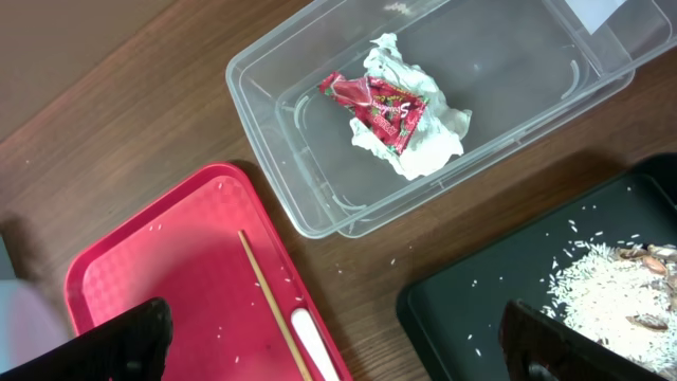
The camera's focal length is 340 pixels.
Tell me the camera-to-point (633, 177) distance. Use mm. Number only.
307
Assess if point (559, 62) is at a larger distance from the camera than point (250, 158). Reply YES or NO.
NO
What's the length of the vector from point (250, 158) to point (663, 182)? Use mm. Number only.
406
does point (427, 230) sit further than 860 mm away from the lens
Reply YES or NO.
NO
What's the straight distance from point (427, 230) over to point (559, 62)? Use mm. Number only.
207
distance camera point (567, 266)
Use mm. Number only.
311
